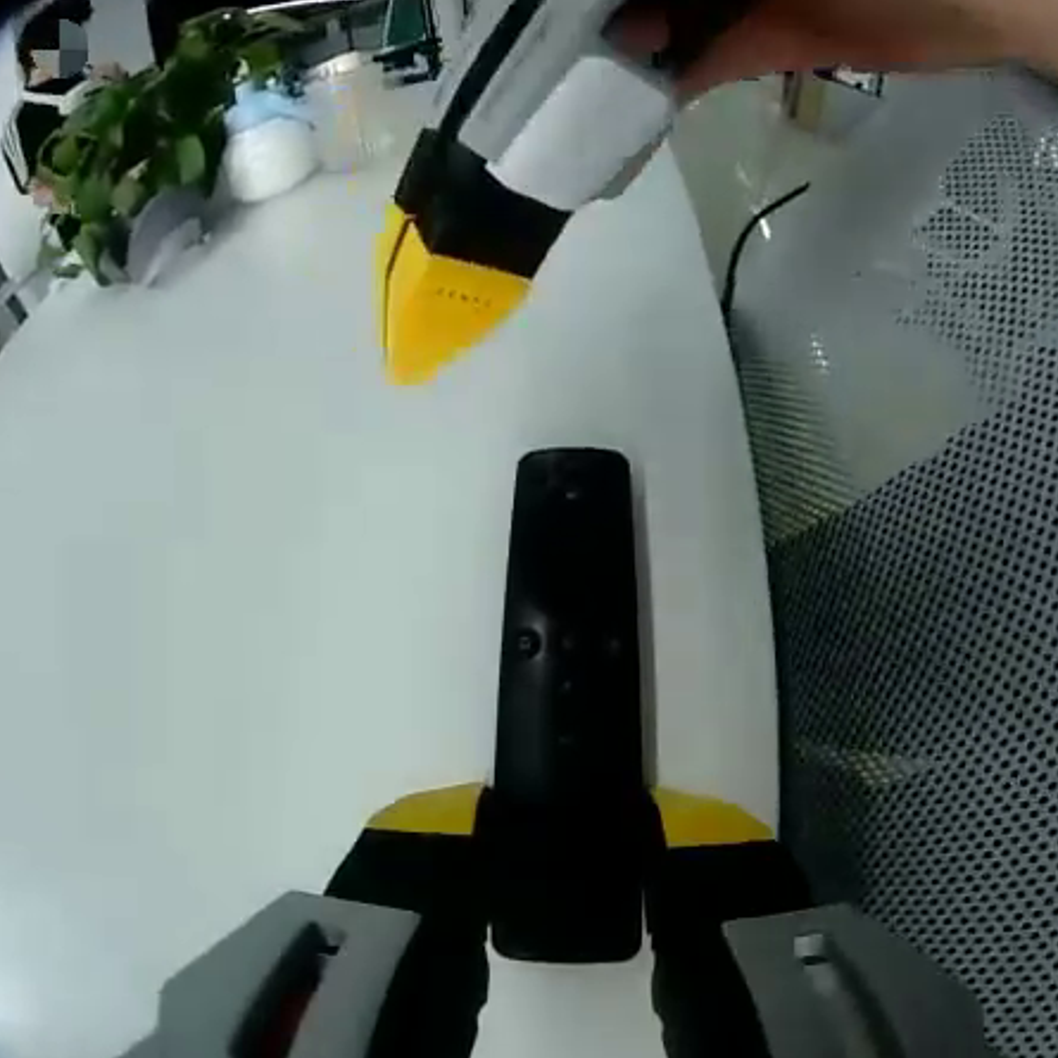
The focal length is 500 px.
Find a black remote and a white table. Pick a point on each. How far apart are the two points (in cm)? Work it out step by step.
Black remote: at (569, 643), depth ≈ 12.2 cm
White table: at (167, 619), depth ≈ 15.3 cm
Difference in the image plane ≈ 16.3 cm
Depth difference = 15.3 − 12.2 = 3.1 cm
Total distance = √(difference in the image plane² + depth difference²) = √(16.3² + 3.1²) = 16.6 cm
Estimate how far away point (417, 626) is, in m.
0.153
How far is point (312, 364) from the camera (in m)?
0.219
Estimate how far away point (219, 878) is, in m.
0.106
